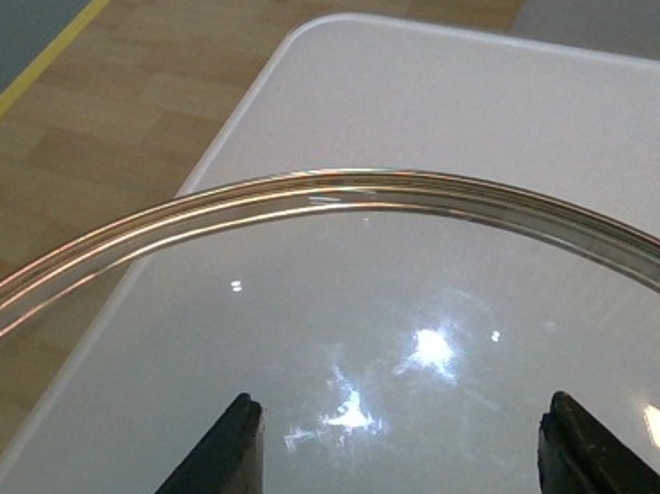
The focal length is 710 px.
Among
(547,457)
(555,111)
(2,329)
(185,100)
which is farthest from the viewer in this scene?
(185,100)

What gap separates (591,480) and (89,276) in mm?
118

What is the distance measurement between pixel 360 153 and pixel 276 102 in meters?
0.079

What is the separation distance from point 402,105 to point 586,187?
13.5 cm

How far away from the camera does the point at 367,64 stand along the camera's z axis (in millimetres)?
521

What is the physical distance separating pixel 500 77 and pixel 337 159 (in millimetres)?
135

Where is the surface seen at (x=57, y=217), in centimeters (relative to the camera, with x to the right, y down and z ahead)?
(-59.2, -6.4, 155.0)

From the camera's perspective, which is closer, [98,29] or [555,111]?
[555,111]

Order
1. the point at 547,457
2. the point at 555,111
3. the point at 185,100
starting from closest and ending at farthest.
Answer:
the point at 547,457 → the point at 555,111 → the point at 185,100

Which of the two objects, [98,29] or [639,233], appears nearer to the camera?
[639,233]

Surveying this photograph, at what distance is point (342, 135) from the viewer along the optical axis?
47.8 centimetres

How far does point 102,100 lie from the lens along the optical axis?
178.6cm

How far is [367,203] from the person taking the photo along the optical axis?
0.173 m

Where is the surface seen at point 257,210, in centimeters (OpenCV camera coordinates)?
(-1.7, -0.9, 17.1)

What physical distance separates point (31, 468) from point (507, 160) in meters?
0.324

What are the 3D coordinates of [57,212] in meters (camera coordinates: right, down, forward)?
(-0.595, -0.076, 1.558)

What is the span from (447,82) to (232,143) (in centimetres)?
15.7

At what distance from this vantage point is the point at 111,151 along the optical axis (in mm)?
1664

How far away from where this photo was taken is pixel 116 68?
186.5cm

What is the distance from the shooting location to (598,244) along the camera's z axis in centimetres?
16.2

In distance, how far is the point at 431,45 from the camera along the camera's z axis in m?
0.528

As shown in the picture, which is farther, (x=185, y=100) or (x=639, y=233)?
(x=185, y=100)

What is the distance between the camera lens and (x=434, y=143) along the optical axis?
0.466 meters
